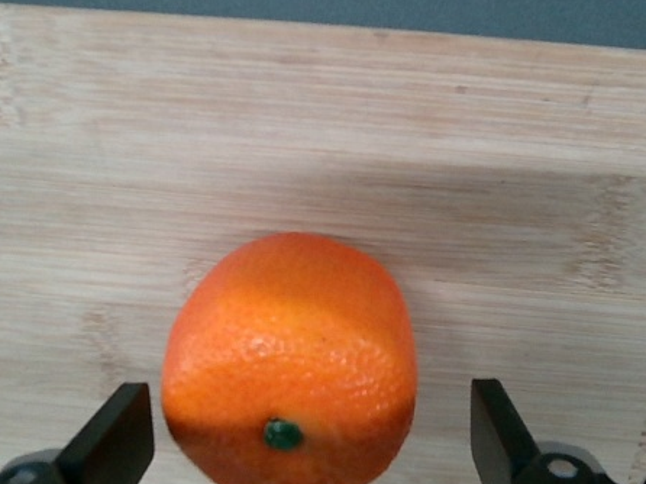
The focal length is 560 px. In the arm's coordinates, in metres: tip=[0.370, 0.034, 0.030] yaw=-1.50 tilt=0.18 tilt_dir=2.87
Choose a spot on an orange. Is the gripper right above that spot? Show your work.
Orange: pixel (291, 377)
Where the gripper would land: (313, 418)
Gap right in the image ≈ 0.000 m
Gap up in the image ≈ 0.033 m
Image right, in the arm's axes = (cos(yaw), sin(yaw)) = (cos(-1.50), sin(-1.50)) = (0.071, -0.997)
Image up, in the arm's axes = (-sin(yaw), cos(yaw)) = (0.997, 0.071)
Move = gap right * image right + gap up * image up = 0.000 * (0.071, -0.997) + 0.033 * (0.997, 0.071) = (0.033, 0.002) m
Goal = tip + move = (0.370, 0.034) + (0.033, 0.002) = (0.403, 0.036) m
Distance to move = sqrt(0.033^2 + 0.002^2) = 0.033 m
Lined up (within 0.02 m)? 0.033 >= 0.02, so no
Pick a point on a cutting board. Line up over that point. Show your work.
Cutting board: pixel (578, 210)
Where the gripper would land: (313, 418)
Gap right in the image ≈ 0.078 m
Gap up in the image ≈ 0.058 m
Image right, in the arm's axes = (cos(yaw), sin(yaw)) = (cos(-1.50), sin(-1.50)) = (0.071, -0.997)
Image up, in the arm's axes = (-sin(yaw), cos(yaw)) = (0.997, 0.071)
Move = gap right * image right + gap up * image up = 0.078 * (0.071, -0.997) + 0.058 * (0.997, 0.071) = (0.063, -0.074) m
Goal = tip + move = (0.370, 0.034) + (0.063, -0.074) = (0.433, -0.040) m
Distance to move = sqrt(0.063^2 + (-0.074)^2) = 0.097 m
Lined up to begin with (within 0.02 m)? 0.097 >= 0.02, so no
